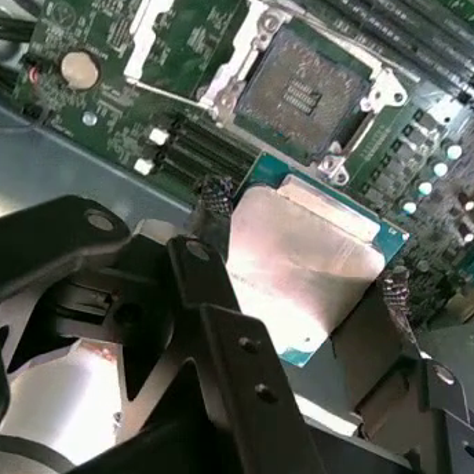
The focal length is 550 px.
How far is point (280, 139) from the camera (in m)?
0.322
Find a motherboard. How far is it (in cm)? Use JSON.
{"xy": [425, 95], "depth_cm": 30.6}
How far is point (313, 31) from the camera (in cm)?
29.0
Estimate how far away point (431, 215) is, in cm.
34.5
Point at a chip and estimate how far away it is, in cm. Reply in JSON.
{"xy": [302, 95], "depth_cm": 30.7}
